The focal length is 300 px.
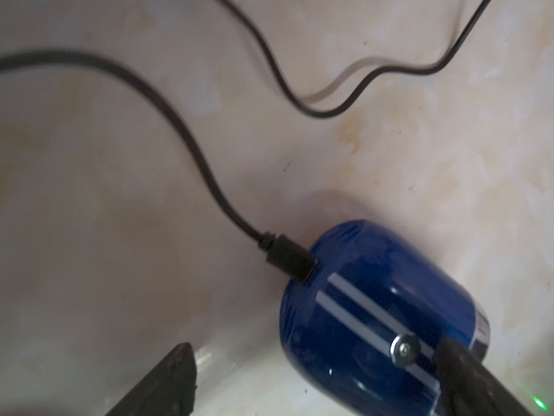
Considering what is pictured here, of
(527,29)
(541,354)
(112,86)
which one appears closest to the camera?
(112,86)

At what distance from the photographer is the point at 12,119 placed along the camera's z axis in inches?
3.76

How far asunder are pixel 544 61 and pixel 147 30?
6.79 inches

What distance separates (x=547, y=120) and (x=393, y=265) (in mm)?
119

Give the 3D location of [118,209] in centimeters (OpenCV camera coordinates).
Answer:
(-5.1, 0.0, 10.4)

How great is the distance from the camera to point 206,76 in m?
0.103

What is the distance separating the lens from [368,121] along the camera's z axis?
11.6 centimetres

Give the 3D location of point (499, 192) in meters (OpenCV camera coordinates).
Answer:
(0.107, -0.007, 0.133)

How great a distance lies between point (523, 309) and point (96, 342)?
19.3 centimetres

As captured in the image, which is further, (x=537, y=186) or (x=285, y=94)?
(x=537, y=186)

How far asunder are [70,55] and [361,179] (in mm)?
104

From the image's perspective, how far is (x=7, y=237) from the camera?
10.0 cm

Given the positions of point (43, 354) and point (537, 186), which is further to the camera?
point (537, 186)

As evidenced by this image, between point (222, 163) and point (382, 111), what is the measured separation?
2.59 inches

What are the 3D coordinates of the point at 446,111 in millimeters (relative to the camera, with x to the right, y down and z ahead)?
(74, -40, 122)

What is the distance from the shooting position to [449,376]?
83mm

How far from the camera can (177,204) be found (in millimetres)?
107

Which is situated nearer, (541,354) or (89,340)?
(89,340)

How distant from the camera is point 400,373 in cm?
9.4

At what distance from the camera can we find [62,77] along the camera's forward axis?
0.096m

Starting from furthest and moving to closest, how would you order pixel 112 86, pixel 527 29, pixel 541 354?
pixel 541 354 > pixel 527 29 > pixel 112 86

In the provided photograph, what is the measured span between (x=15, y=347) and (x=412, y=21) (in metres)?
0.175

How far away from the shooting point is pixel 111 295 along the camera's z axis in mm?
108
